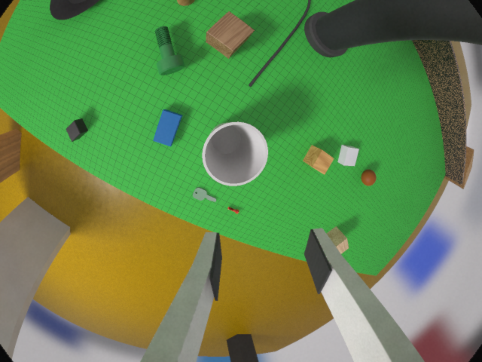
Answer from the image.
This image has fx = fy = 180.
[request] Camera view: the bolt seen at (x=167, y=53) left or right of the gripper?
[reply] From what I can see, left.
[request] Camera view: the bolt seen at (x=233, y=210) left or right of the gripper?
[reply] From what I can see, left.
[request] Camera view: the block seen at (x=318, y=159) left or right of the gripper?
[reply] From what I can see, right.
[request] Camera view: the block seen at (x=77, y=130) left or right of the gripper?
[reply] From what I can see, left.
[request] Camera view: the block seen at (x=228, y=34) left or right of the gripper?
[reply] From what I can see, left.
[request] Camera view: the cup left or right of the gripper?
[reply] From what I can see, left.
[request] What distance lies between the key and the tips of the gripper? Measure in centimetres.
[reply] 24.6 centimeters.
